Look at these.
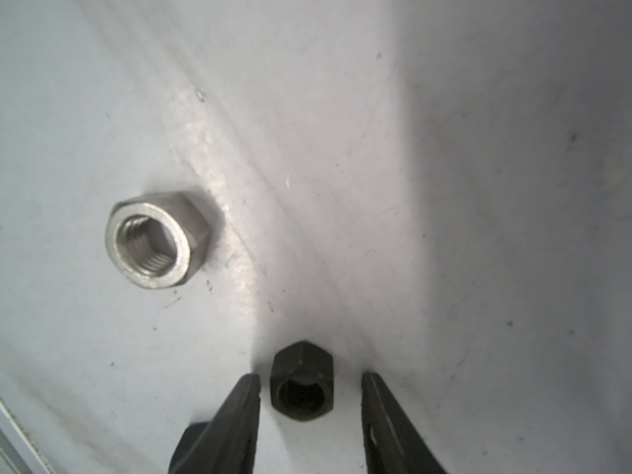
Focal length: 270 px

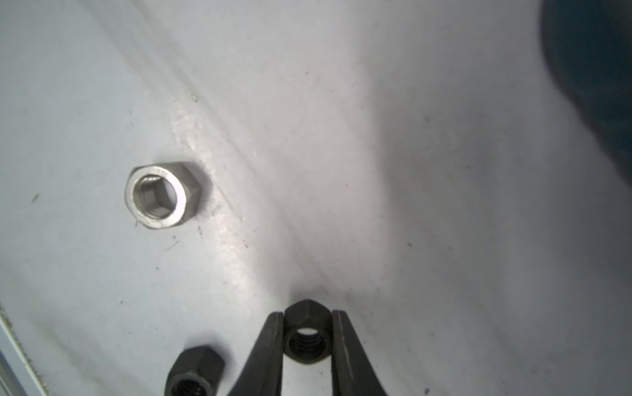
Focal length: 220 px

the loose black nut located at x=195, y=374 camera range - 9.9 cm
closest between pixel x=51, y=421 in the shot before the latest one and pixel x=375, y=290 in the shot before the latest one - pixel x=375, y=290 in the shot before the latest one
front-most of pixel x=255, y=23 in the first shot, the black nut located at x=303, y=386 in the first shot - pixel x=255, y=23 in the first shot
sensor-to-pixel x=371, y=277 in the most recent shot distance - 10.6 cm
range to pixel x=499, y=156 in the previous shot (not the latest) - 7.2 cm
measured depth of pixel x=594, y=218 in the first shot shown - 7.5 cm
